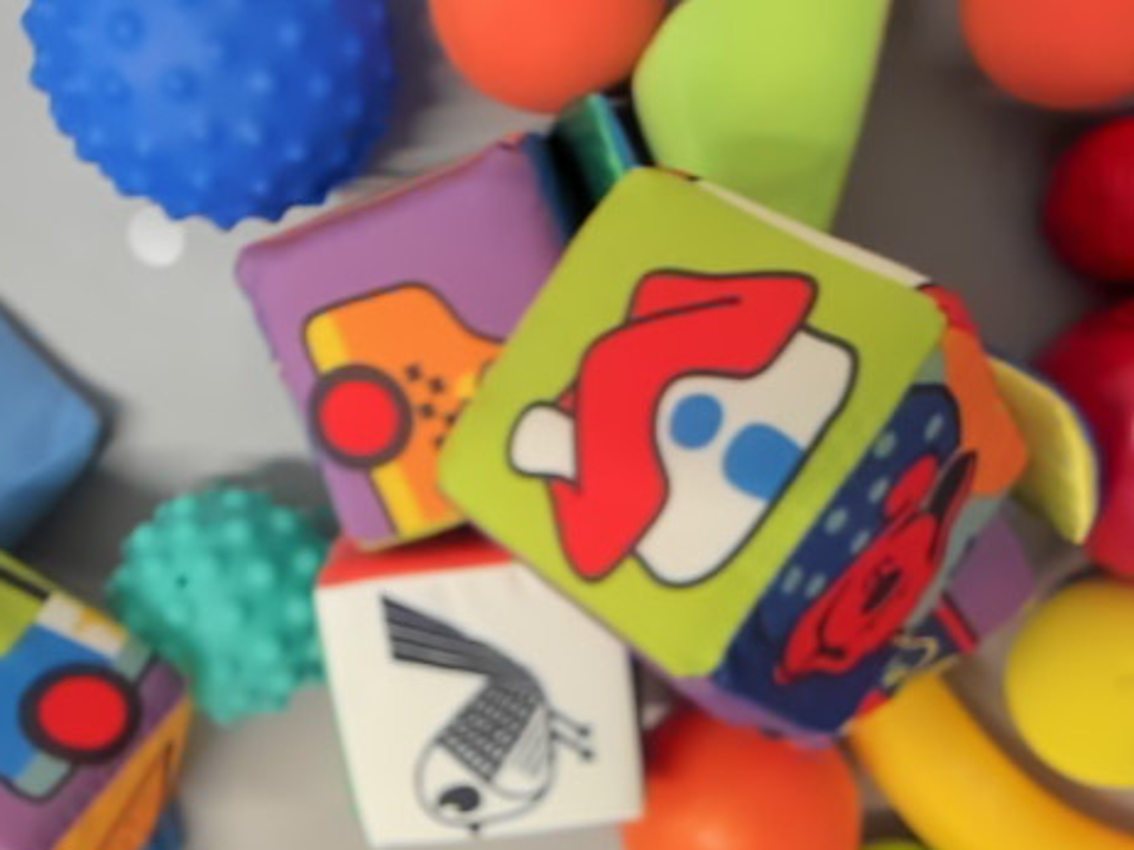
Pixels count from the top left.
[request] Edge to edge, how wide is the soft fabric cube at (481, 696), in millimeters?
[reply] 78 mm
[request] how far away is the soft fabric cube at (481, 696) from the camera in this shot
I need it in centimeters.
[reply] 32.4 cm
